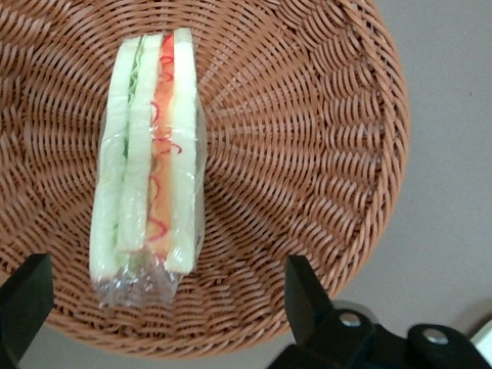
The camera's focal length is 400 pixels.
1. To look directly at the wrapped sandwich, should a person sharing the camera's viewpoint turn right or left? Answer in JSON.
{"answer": "left"}
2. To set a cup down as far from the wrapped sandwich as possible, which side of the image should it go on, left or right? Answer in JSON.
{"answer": "right"}
